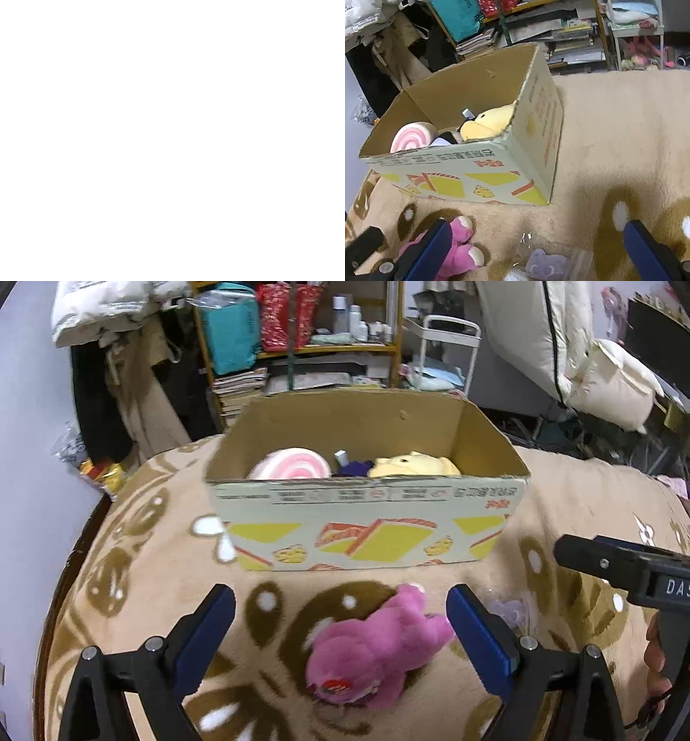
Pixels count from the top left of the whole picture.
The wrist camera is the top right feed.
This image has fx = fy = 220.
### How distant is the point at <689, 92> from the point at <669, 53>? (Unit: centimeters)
90.8 cm

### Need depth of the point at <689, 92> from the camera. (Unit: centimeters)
23.4 cm

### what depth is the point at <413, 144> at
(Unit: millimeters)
274 mm

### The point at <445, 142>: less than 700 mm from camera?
yes

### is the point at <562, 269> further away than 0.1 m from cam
yes

